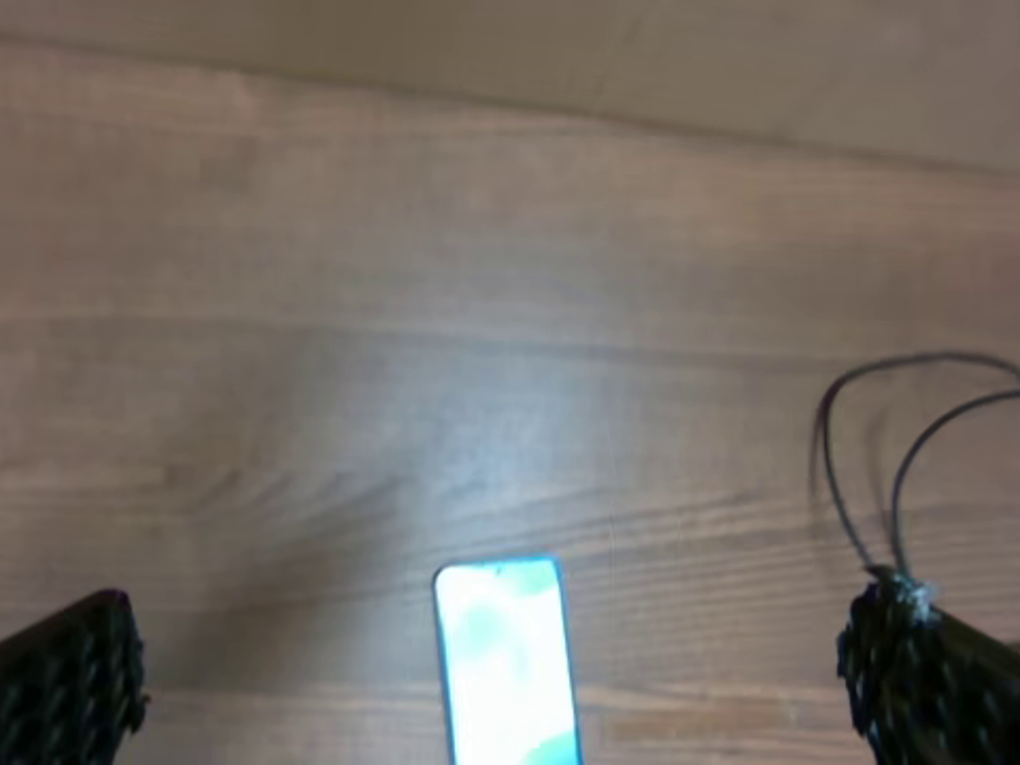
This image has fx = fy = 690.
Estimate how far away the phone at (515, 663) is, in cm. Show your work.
True span ≈ 7.4 cm
Edges: (442, 672), (567, 658)
Span in the image = √((567 − 442)² + (672 − 658)²) = 126 px
Depth = focal length × true span ÷ span in the image = 690 × 7.4 ÷ 126 = 40.5 cm
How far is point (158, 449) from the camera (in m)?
0.397
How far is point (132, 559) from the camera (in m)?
0.385
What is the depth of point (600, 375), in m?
0.452
